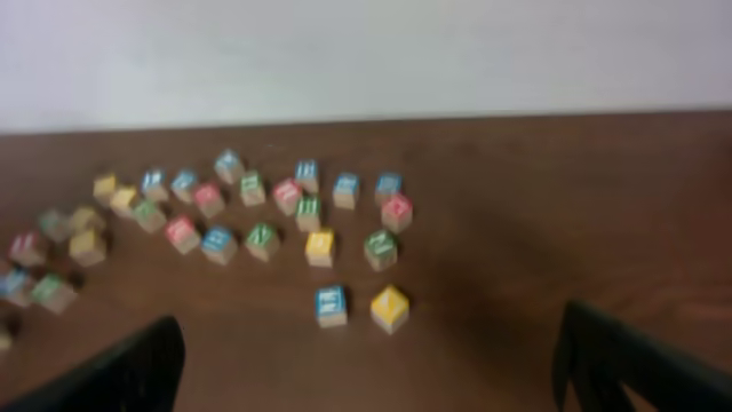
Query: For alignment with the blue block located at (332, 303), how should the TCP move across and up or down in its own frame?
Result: Left: 3.4 centimetres; down: 19.4 centimetres.
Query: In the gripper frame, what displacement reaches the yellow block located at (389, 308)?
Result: Right: 2.7 centimetres; down: 19.3 centimetres; forward: 24.1 centimetres.
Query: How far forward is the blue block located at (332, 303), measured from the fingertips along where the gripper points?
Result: 24.9 centimetres.
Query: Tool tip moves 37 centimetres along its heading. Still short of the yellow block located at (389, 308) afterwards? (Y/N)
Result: N.
